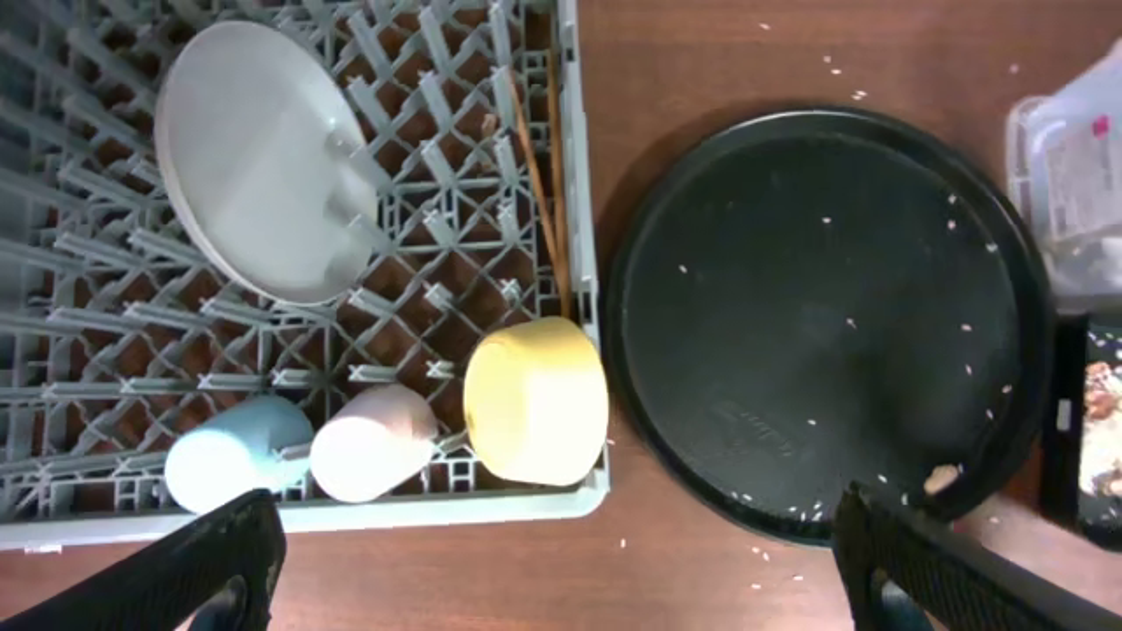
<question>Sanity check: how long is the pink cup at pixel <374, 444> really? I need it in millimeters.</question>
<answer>96</answer>
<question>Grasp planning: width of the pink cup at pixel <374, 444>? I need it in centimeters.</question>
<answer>6.5</answer>
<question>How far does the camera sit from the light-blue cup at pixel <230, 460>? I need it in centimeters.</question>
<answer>36.5</answer>
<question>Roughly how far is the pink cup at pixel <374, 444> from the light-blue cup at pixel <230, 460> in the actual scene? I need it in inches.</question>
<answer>3.7</answer>
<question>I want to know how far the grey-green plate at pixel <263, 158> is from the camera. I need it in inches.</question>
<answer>15.4</answer>
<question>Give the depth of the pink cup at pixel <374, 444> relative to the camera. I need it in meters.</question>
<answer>0.369</answer>
